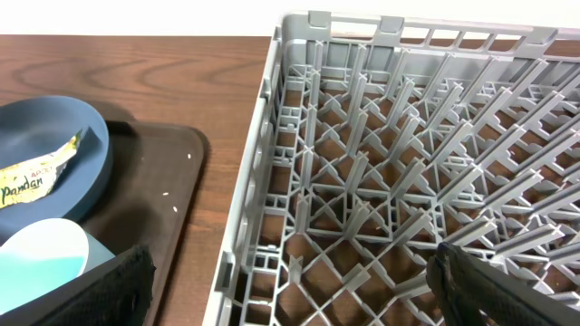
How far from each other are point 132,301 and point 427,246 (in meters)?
0.300

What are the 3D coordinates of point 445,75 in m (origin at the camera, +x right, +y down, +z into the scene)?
(0.231, -0.126, 0.427)

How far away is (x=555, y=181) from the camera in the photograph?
0.352 metres

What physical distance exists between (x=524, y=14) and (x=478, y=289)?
59.2 centimetres

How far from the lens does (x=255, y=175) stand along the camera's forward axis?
0.946ft

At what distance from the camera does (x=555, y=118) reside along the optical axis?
403 mm

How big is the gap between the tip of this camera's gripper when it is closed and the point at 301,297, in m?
0.223

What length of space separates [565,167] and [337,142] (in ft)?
0.920

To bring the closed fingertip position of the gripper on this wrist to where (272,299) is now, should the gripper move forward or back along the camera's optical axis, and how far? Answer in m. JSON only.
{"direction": "forward", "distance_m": 0.195}

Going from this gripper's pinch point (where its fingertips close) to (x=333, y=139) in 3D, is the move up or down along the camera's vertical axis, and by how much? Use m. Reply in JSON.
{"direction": "up", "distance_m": 0.064}

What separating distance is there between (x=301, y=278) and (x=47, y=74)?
1.660 ft

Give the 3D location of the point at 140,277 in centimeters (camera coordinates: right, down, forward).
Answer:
(-4.3, 3.4, 8.6)

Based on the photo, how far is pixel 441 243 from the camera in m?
0.296

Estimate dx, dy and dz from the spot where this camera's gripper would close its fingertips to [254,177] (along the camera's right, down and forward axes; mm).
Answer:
(-32, -20, 191)

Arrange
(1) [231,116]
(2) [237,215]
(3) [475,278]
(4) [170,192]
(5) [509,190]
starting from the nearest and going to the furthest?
(3) [475,278]
(2) [237,215]
(5) [509,190]
(4) [170,192]
(1) [231,116]

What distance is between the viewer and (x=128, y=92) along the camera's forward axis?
448 millimetres

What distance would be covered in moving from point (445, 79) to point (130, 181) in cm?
45.9

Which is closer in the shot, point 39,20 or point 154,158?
point 154,158

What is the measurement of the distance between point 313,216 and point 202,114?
8.75 inches

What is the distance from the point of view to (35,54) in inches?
19.44

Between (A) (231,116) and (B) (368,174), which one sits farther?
(A) (231,116)

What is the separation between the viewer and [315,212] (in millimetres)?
328

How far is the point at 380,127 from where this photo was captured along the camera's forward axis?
1.300 ft

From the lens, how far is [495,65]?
406mm

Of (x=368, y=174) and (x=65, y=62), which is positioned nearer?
(x=368, y=174)

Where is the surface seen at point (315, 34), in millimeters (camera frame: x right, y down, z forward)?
(40, -178, 412)

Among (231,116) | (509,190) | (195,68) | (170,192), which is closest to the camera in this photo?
(509,190)
